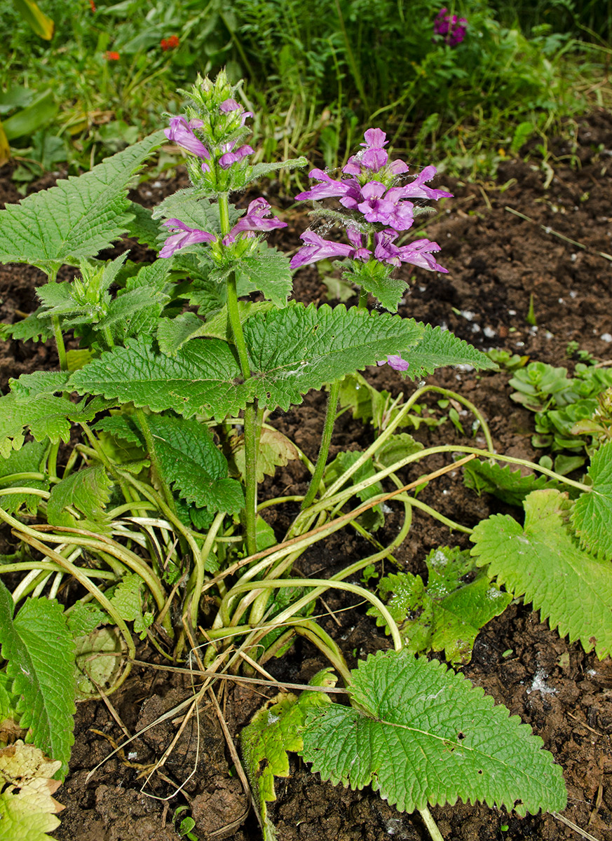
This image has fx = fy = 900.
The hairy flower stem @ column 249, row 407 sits 343 mm from the camera.
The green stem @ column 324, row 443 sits 371 mm from the camera.
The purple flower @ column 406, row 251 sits 333 mm from the camera.
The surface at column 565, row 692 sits 383 mm from the camera.
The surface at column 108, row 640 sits 384 mm from the camera.
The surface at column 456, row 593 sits 395 mm from the camera.
